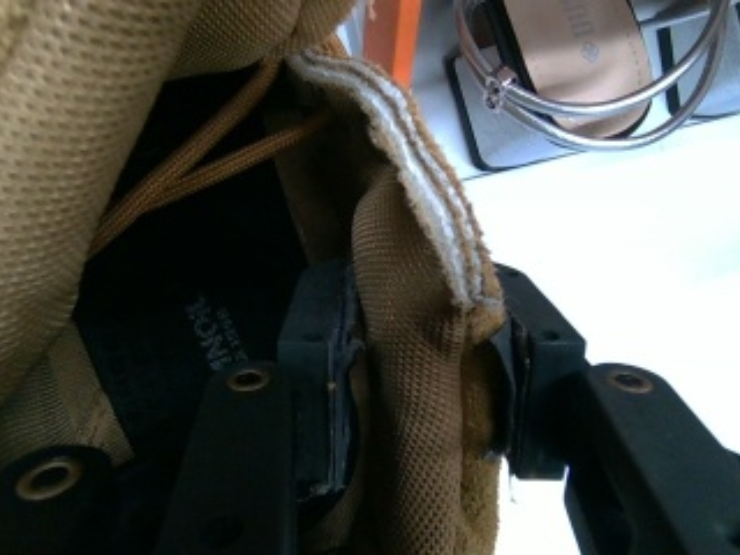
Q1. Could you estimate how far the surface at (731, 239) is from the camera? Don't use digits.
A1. Twenty-seven centimetres.

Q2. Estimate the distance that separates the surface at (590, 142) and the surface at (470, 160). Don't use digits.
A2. Seven centimetres.

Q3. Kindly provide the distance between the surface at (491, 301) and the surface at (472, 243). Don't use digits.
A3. One centimetre.

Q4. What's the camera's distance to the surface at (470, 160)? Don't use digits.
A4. Twenty-one centimetres.

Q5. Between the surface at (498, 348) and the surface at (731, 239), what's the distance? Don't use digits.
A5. Twenty-six centimetres.

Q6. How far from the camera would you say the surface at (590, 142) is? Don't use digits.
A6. Fifteen centimetres.

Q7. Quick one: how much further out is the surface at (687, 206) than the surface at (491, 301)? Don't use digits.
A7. Eighteen centimetres.

